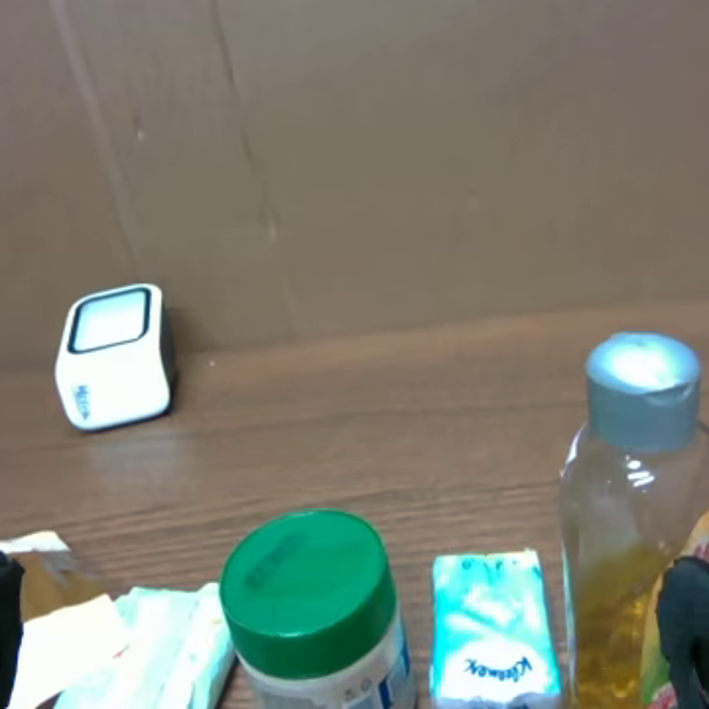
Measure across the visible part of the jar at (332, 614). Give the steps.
Actual size ≈ 6.0 cm
Edge pixels: (233, 636), (396, 601)
Size in the image = √((396 - 233)² + (636 - 601)²) = 167 px
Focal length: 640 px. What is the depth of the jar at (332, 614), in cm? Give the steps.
Distance from the camera = focal length × actual size / size in the image = 640 × 6.0 / 167 = 23.0 cm
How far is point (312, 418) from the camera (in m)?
0.51
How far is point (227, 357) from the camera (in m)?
0.65
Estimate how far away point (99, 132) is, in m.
0.59
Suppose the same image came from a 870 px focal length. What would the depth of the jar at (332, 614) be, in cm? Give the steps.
Distance from the camera = focal length × actual size / size in the image = 870 × 6.0 / 167 = 31.3 cm
